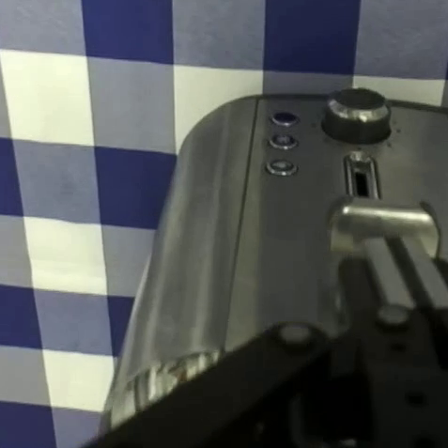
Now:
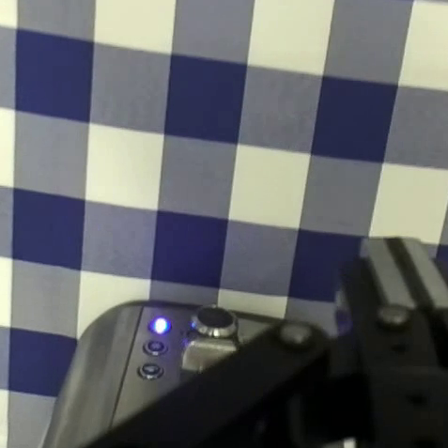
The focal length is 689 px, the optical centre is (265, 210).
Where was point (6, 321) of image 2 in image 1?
[88, 138]
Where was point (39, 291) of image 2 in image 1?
[125, 96]
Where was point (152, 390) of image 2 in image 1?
[285, 189]
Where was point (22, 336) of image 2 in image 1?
[109, 156]
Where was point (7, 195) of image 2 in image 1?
out of view
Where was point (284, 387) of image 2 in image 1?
on the gripper
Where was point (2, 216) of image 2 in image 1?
out of view
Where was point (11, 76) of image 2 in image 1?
out of view
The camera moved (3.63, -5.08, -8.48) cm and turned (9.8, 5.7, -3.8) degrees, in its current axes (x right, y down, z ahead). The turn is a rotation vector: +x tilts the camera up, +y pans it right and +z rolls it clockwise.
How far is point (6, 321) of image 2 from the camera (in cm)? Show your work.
In image 1: (88, 138)
Lens distortion: small
With the camera's turn undone = (88, 138) rotated by (-9.8, -5.7, 3.8) degrees = (15, 242)
Parallax in y = 242 − 321 = -79 px
Pixels from centre = 242 − 210 = 32 px
Depth = (focal length × move down − pixels from centre × move ahead) / parallax = (689 × (-5.08) − 32 × (-8.48)) / (-79) = (-3500.12 − (-271.36)) / (-79) = -3228.76 / (-79) = 40.9 cm
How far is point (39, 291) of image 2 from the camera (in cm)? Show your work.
In image 1: (125, 96)
Lens distortion: small
With the camera's turn undone = (125, 96) rotated by (-9.8, -5.7, 3.8) degrees = (59, 202)
Parallax in y = 202 − 291 = -89 px
Pixels from centre = 202 − 210 = -8 px
Depth = (focal length × move down − pixels from centre × move ahead) / parallax = (689 × (-5.08) − (-8) × (-8.48)) / (-89) = (-3500.12 − 67.84) / (-89) = -3567.96 / (-89) = 40.1 cm
